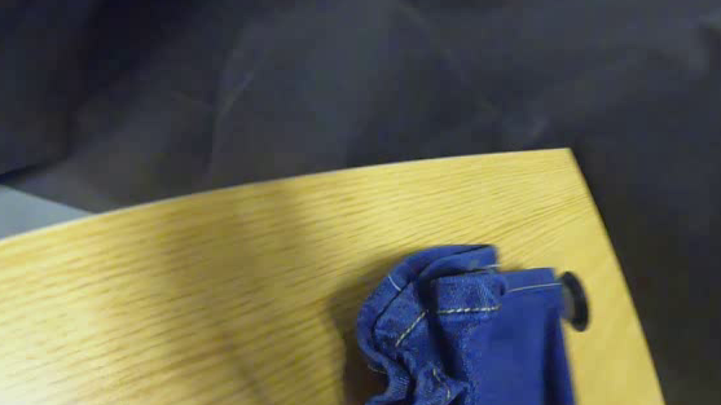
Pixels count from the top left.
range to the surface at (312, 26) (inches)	20.0
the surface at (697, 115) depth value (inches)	13.2
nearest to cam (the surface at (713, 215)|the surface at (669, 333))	surface at (713, 215)
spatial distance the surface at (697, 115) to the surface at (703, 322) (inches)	11.2
